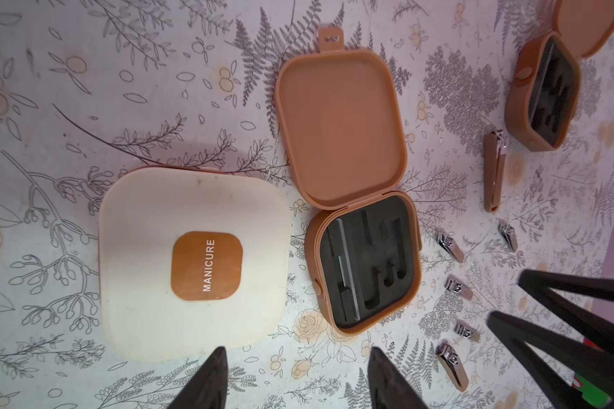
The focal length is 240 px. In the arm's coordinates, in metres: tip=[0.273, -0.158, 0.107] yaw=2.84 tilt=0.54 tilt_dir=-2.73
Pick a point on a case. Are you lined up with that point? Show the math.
Case: pixel (336, 95)
Going straight down, the gripper lands at: (258, 289)
Offset right in the picture ≈ 0.071 m
Offset up in the picture ≈ 0.130 m
Picture right, in the arm's axes = (cos(yaw), sin(yaw)) = (cos(2.84), sin(2.84)) = (-0.955, 0.297)
Picture up, in the arm's axes = (-sin(yaw), cos(yaw)) = (-0.297, -0.955)
Move = offset right * picture right + offset up * picture up = 0.071 * (-0.955, 0.297) + 0.130 * (-0.297, -0.955) = (-0.106, -0.103) m
Target = tip + move = (0.273, -0.158) + (-0.106, -0.103) = (0.167, -0.261) m
Distance to move = sqrt((-0.106)^2 + (-0.103)^2) = 0.148 m
Lined up (within 0.02 m)? 0.148 >= 0.02, so no
